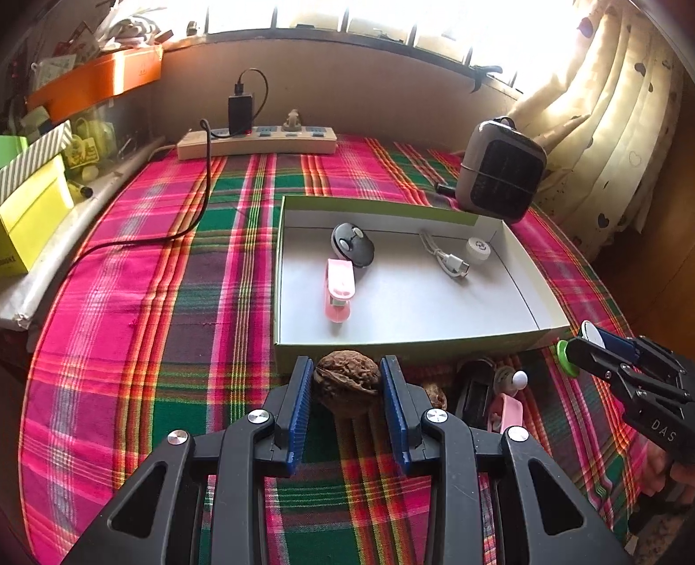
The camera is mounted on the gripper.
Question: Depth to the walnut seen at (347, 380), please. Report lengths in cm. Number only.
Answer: 10.5

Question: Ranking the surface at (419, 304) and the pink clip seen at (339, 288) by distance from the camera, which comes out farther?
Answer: surface at (419, 304)

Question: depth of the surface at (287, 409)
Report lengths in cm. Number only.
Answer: 8.0

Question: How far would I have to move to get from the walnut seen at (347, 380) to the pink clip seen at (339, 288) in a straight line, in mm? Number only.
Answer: 80

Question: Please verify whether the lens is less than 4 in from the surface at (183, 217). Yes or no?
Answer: No.

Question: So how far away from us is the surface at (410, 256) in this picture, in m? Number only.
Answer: 0.250

